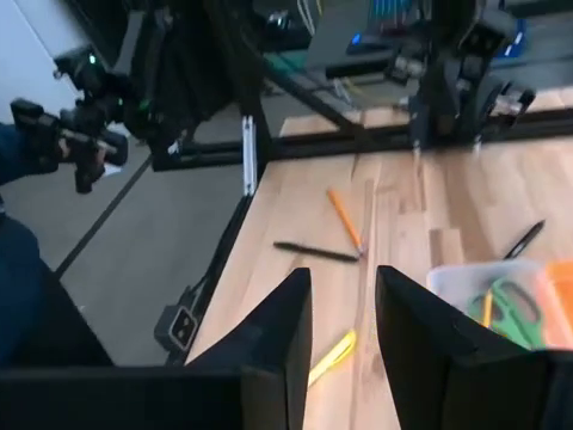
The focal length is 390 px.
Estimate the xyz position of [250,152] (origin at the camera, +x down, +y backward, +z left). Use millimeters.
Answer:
(-126, -779, 72)

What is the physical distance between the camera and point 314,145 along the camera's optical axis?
819 mm

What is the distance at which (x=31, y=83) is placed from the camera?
305.7 cm

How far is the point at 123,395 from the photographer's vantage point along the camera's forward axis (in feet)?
0.116

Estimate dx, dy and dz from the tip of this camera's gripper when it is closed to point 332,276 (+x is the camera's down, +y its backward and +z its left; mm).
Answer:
(70, -447, -51)

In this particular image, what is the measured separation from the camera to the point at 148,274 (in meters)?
2.080

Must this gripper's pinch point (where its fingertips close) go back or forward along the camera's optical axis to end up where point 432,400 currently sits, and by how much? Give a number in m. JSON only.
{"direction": "back", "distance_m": 0.044}

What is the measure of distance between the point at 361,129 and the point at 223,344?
0.736 meters

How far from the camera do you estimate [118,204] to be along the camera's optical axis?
272.5cm

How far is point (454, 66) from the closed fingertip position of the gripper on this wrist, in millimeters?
439

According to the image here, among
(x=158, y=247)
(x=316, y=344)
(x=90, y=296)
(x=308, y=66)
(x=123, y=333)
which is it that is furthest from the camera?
(x=158, y=247)

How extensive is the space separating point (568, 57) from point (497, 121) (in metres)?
2.612

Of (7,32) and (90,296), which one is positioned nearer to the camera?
(90,296)

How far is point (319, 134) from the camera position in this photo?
0.838 metres

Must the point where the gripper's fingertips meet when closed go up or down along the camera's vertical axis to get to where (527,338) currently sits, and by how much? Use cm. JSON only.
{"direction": "down", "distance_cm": 11.5}

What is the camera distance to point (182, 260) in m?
2.099

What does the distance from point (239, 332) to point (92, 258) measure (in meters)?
2.526

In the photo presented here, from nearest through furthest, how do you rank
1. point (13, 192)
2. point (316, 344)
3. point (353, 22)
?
point (316, 344), point (353, 22), point (13, 192)

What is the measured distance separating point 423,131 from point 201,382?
756mm

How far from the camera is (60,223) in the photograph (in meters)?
2.749

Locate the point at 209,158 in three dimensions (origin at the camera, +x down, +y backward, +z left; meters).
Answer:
(-0.129, -0.887, 0.173)

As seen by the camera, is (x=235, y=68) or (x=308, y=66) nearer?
(x=235, y=68)

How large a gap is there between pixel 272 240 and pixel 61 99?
10.445ft

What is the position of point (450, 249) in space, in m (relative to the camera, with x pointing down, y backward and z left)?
(0.048, -0.537, -0.233)

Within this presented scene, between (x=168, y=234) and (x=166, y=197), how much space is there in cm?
41.9

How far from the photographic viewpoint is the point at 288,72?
74.5cm

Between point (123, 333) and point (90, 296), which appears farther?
point (90, 296)
